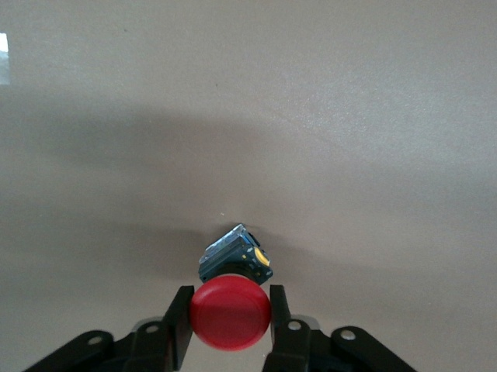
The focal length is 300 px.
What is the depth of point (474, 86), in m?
0.189
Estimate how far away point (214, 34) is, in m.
0.181
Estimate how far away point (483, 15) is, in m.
0.180
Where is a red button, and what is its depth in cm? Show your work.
Pixel: (230, 308)
Endpoints: (230, 275), (230, 350)
Apparent span = 350 - 275 = 75 px
True span ≈ 3.7 cm
Depth = focal length * true span / apparent span = 300 * 3.7 / 75 = 14.8 cm
